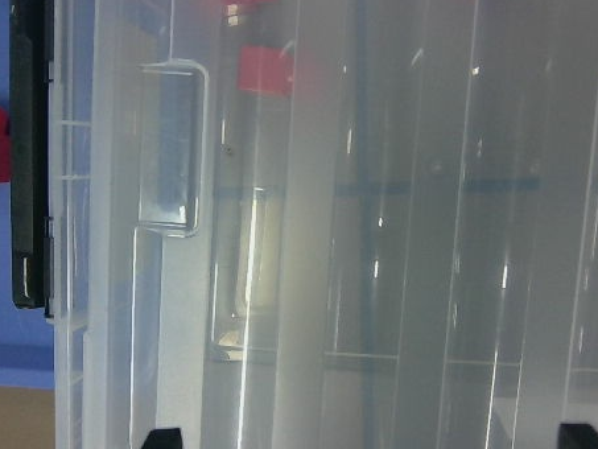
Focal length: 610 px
The camera's distance to the spot at pixel x=7, y=218 is greater than its distance to the spot at pixel x=16, y=217 by 156 millimeters.
Along the camera's viewing axis, the spot at pixel x=60, y=305 is 318 millimeters out.
The spot at pixel x=60, y=174 is at a depth of 312 millimeters.
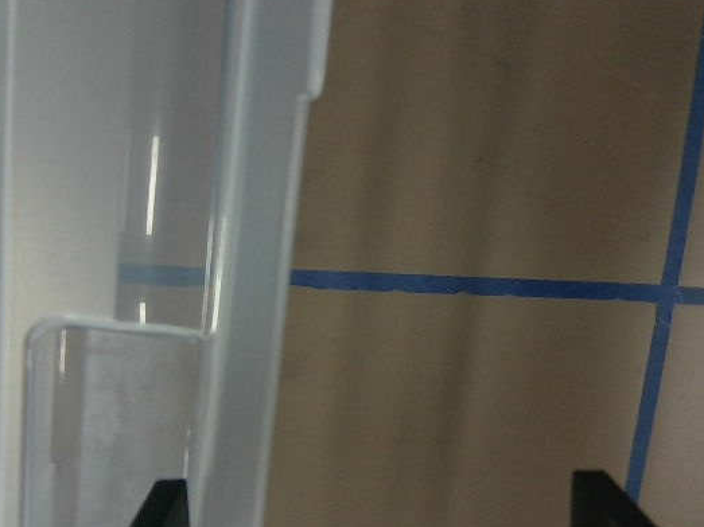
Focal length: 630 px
Along the camera's viewing axis, the spot at pixel x=307, y=113 is 305 millimeters out.
The spot at pixel x=435, y=416 is at a depth of 349 millimeters.
